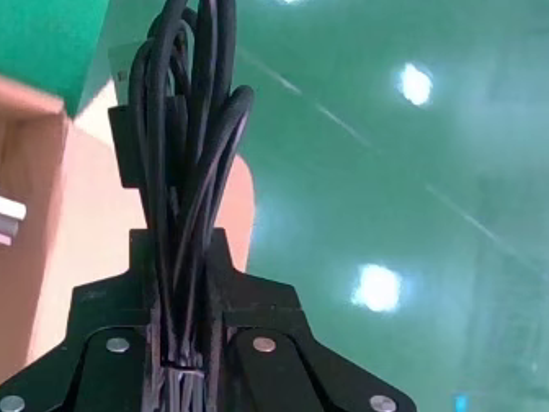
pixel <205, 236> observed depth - 14.0 centimeters
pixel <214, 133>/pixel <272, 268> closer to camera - Pixel <214, 133>
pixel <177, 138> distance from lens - 14.3 centimeters
